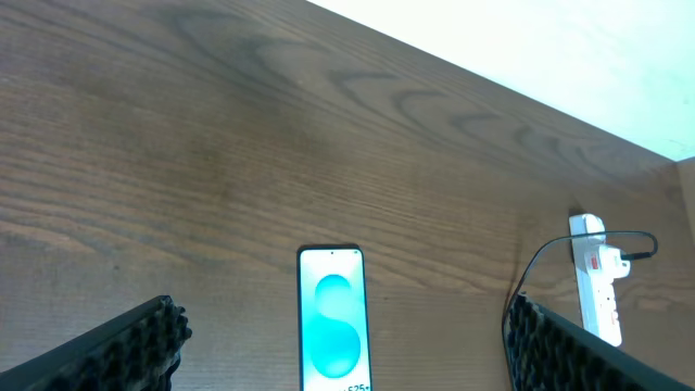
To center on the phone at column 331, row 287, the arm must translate left.
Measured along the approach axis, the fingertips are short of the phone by two hundred nineteen millimetres.
